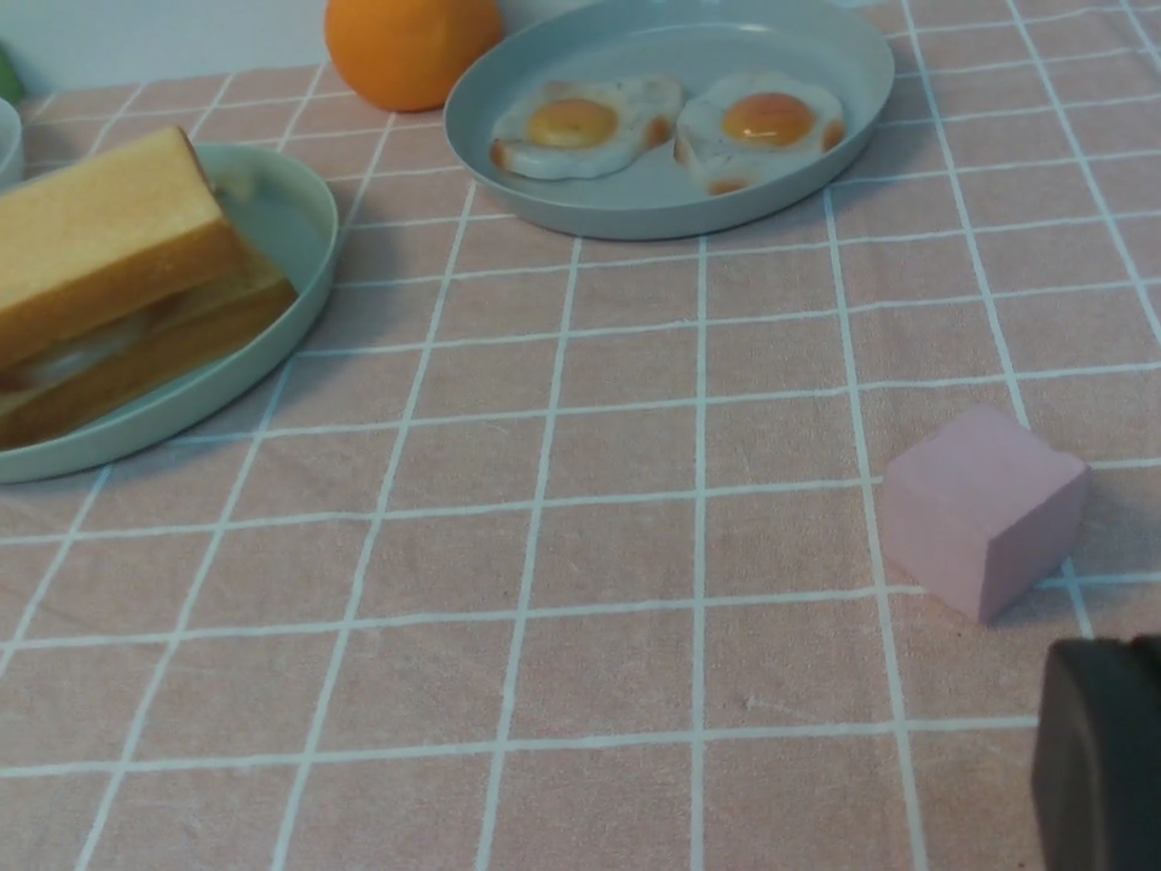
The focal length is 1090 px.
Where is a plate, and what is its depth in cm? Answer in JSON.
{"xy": [693, 40], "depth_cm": 52.1}
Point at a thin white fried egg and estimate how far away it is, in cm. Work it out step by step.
Pixel: (581, 128)
Edges: (492, 135), (673, 123)
Apparent span = √((673 − 492)² + (135 − 123)²) = 181 px
True span ≈ 7.9 cm
Depth = focal length × true span / apparent span = 1090 × 7.9 / 181 = 47.6 cm
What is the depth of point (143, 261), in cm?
34.8
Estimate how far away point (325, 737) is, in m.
0.28
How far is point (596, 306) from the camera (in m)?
0.39
